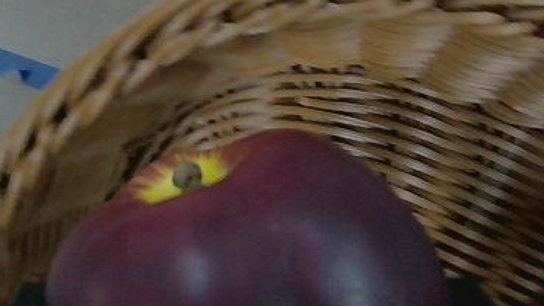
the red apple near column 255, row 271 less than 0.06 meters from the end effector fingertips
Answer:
yes
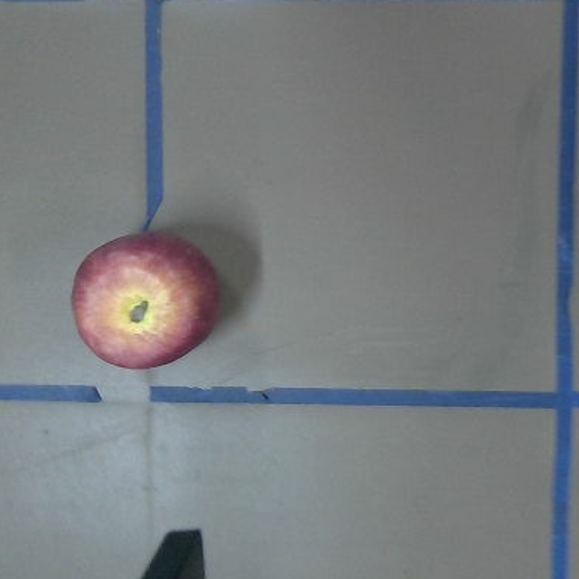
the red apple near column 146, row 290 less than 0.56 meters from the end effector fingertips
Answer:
yes
